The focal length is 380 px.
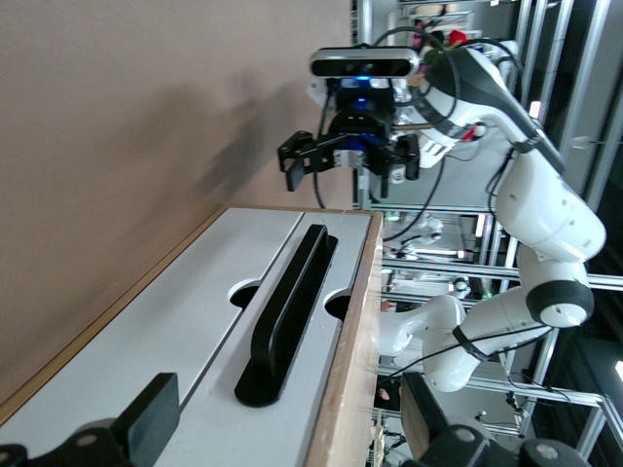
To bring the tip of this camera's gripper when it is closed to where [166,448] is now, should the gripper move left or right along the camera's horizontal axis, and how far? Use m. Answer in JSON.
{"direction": "left", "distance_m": 0.075}

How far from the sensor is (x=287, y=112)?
73.8 cm

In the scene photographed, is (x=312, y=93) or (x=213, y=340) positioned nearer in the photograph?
(x=213, y=340)

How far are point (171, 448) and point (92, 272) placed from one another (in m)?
0.156

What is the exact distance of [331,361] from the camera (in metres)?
0.262

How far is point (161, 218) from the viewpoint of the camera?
378 millimetres

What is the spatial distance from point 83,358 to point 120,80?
8.91 inches

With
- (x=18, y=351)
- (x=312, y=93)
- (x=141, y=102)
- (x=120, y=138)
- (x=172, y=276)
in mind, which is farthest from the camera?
(x=312, y=93)

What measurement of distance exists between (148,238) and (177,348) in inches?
4.94

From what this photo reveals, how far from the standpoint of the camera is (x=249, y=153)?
1.889 feet

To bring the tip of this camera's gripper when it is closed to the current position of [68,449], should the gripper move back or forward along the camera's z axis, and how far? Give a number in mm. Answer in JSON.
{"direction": "back", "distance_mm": 64}

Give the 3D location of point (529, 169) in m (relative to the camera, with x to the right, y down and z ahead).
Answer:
(0.361, -0.115, 0.631)

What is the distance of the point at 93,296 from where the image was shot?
0.300 metres

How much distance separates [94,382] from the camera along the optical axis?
0.861ft

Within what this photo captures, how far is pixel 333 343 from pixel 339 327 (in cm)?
1.7

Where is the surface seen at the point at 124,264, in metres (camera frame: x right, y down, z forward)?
(-0.168, 0.023, 0.330)

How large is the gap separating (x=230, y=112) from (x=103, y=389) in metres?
0.372

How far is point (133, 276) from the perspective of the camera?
0.343 m

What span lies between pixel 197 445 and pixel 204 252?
0.224 meters

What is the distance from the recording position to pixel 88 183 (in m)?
0.289

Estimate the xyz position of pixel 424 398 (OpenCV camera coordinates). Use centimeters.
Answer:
(3.7, 5.4, 12.6)

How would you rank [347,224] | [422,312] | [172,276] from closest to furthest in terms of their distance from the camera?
[172,276] → [347,224] → [422,312]

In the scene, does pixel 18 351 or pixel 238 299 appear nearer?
pixel 18 351

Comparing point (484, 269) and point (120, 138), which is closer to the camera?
point (120, 138)

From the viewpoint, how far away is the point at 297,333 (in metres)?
0.281

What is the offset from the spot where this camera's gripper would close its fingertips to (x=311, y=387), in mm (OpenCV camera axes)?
(9, 35, 80)

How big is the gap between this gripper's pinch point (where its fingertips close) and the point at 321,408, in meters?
0.078
